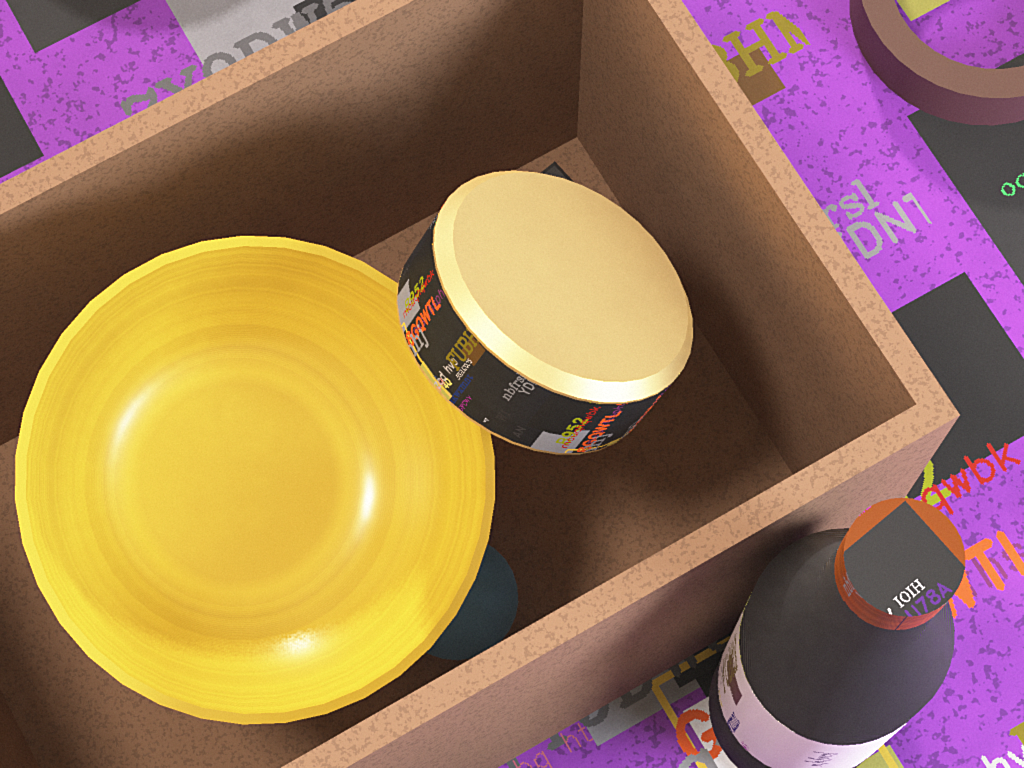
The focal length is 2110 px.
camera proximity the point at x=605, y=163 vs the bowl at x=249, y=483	The bowl at x=249, y=483.
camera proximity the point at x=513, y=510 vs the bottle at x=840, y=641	The bottle at x=840, y=641.
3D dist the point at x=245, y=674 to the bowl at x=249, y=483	6.0 cm.
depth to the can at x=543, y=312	59.9 cm.
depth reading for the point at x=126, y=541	63.0 cm.
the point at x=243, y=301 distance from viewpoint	63.5 cm.
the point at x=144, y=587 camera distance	62.8 cm.
